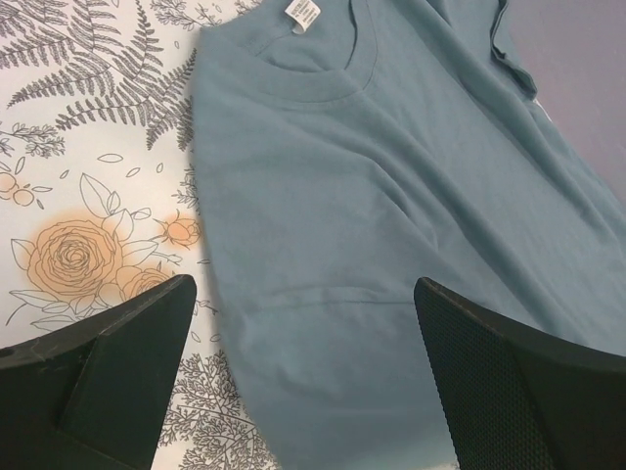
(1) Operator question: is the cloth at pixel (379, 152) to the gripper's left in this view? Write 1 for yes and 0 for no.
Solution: 0
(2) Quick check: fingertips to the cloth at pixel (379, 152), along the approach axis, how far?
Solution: approximately 17.9cm
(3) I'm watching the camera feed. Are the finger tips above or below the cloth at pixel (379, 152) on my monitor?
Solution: below
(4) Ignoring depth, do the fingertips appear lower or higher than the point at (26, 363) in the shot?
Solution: higher
